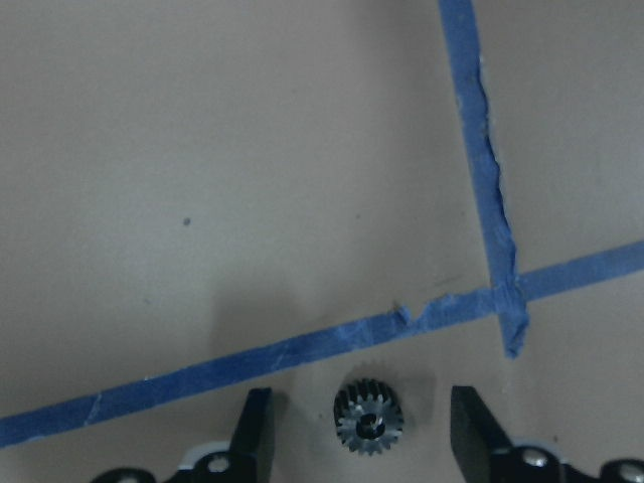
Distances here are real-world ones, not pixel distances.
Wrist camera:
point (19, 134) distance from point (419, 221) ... 12.2 centimetres
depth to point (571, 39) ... 14.0 centimetres
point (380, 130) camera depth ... 14.1 centimetres
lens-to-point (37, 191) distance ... 13.9 centimetres
